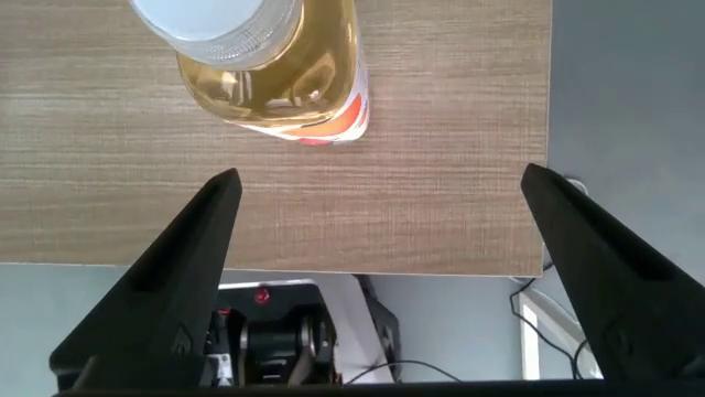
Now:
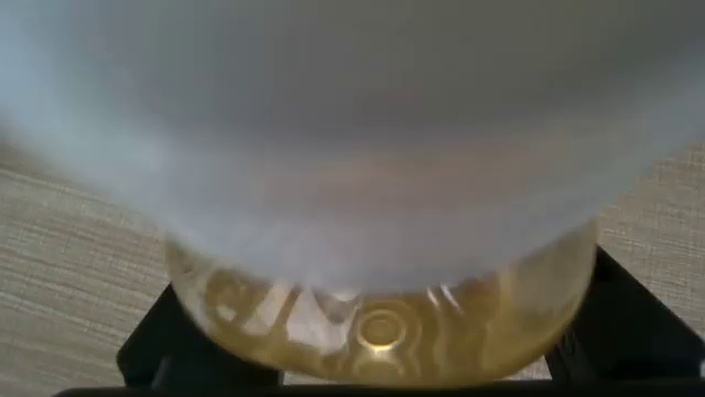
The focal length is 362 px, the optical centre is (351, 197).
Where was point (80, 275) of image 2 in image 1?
[57, 150]
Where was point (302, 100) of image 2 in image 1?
out of view
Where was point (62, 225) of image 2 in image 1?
[28, 121]
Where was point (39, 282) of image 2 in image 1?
[31, 163]
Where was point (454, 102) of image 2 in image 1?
out of view
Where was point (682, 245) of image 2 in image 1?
[437, 22]
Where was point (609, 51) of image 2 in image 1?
out of view
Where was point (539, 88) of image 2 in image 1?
out of view
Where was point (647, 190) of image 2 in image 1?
out of view
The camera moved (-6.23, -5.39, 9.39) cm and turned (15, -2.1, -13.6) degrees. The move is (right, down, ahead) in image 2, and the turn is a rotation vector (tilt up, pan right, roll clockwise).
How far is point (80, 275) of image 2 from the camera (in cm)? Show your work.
In image 1: (57, 150)
Lens distortion: small
With the camera's turn undone = (57, 150) rotated by (-15, 2.1, 13.6) degrees = (92, 181)
Disparity in y = 181 − 275 = -94 px
Pixels from centre = 181 − 197 = -16 px
Depth = (focal length × move down − pixels from centre × move ahead) ÷ disparity = (362 × (-5.39) − (-16) × 9.39) ÷ (-94) = (-1951.18 − (-150.24)) ÷ (-94) = -1800.94 ÷ (-94) = 19.2 cm
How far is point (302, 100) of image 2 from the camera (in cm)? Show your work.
In image 1: out of view, so can't triangulate
Depth ≈ 17.9 cm
